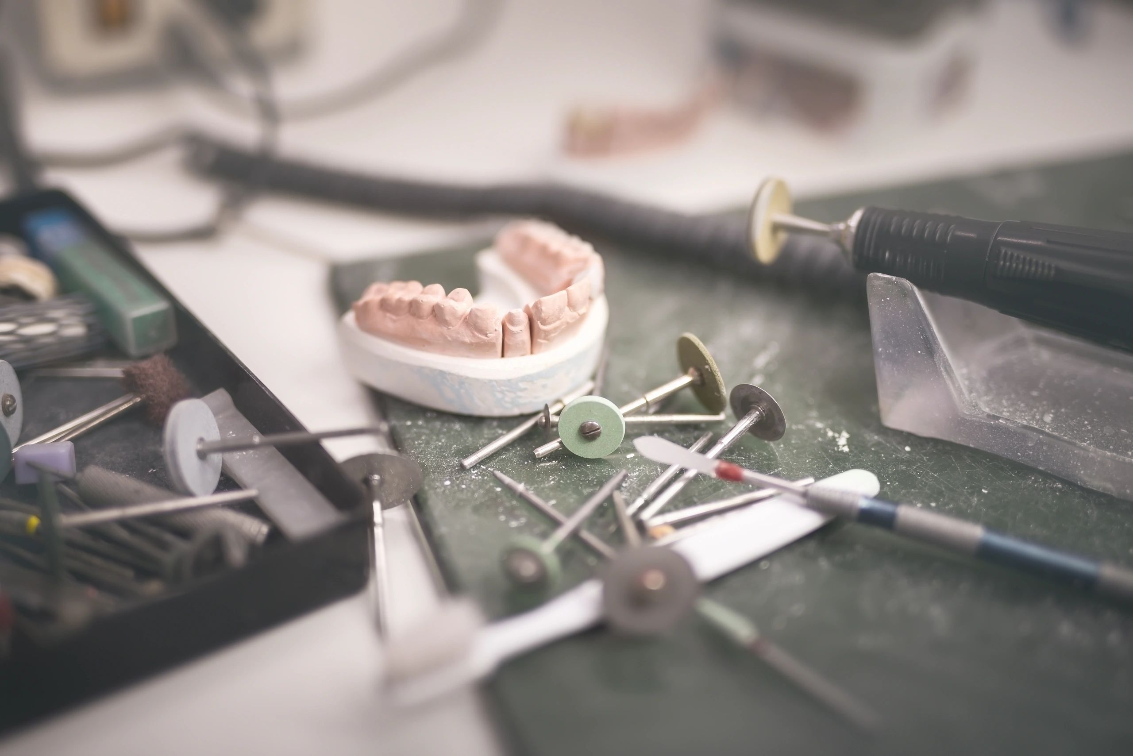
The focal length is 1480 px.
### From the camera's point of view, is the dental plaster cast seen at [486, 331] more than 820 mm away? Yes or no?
no

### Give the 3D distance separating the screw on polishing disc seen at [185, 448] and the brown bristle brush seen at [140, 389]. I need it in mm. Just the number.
46

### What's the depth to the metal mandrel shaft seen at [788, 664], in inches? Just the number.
11.5

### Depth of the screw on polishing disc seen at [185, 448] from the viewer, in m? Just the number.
0.313

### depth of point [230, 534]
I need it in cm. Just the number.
30.1

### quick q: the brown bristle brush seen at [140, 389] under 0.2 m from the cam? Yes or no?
no

